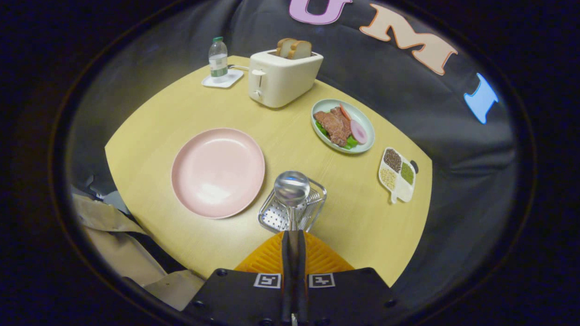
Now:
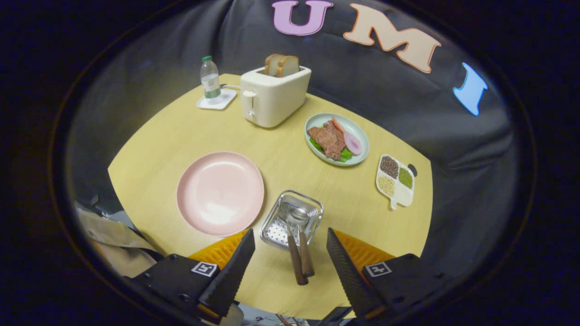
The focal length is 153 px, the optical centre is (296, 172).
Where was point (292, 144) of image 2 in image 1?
[297, 126]
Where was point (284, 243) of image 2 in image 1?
[281, 229]
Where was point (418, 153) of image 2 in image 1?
[420, 151]
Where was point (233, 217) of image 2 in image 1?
[229, 198]
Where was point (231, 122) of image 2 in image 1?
[235, 101]
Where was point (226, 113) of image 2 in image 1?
[231, 92]
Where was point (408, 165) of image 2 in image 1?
[411, 161]
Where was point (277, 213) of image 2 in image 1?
[276, 195]
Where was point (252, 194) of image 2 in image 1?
[251, 174]
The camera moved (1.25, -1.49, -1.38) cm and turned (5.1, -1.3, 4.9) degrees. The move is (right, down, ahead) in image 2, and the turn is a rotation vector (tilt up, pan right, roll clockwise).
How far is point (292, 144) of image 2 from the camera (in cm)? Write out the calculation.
In image 1: (297, 126)
Lens distortion: too large to triangulate
Depth ≈ 42.4 cm
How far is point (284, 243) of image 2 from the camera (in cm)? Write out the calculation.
In image 1: (281, 229)
Lens distortion: too large to triangulate
Depth ≈ 28.6 cm
